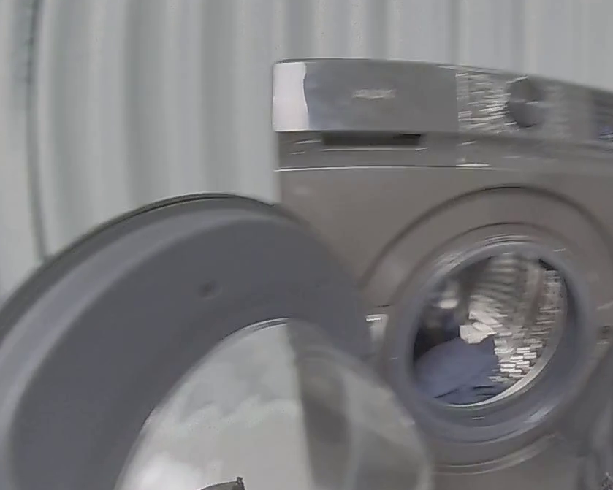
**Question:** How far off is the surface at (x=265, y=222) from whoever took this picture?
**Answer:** 0.245 m.

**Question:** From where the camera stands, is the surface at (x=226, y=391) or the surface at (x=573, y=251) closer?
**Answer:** The surface at (x=226, y=391).

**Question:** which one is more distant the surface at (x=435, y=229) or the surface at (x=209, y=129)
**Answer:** The surface at (x=209, y=129).

